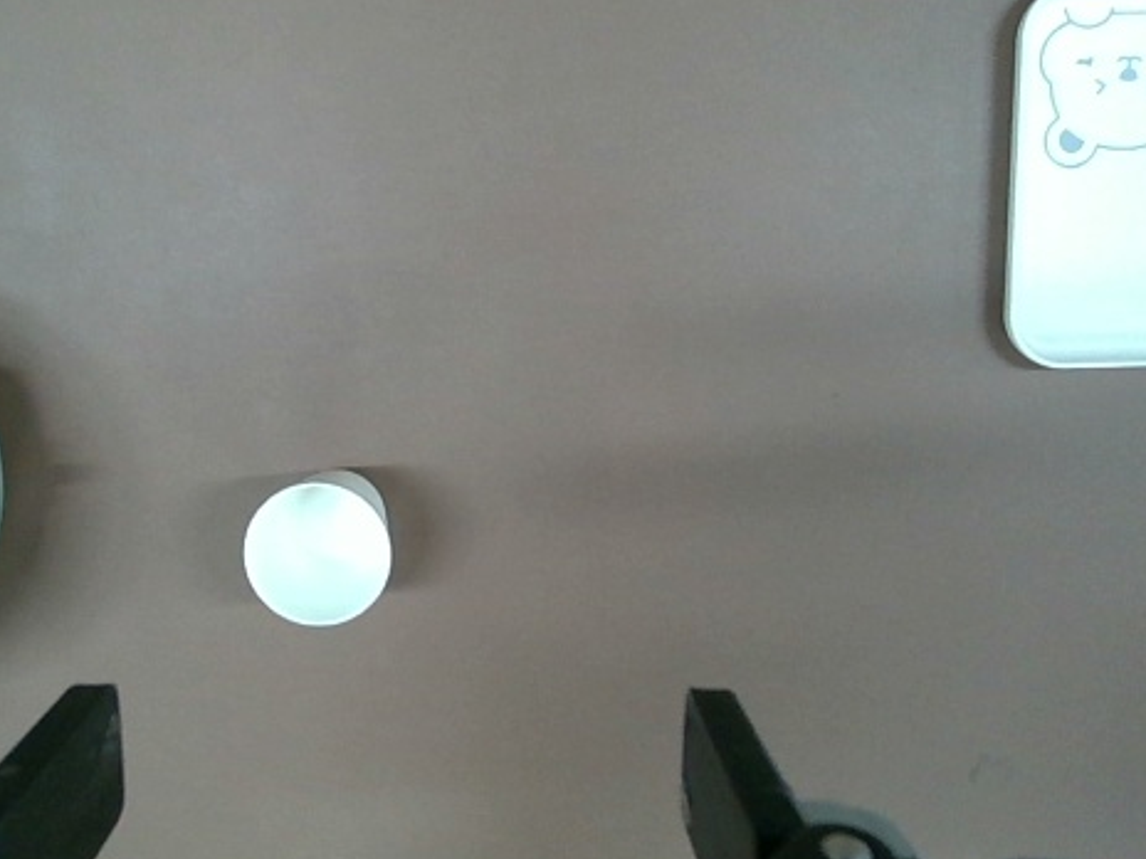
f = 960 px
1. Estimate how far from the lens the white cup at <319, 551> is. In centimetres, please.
I'd say 50.0 centimetres.
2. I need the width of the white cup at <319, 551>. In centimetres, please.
Close to 7.6 centimetres.
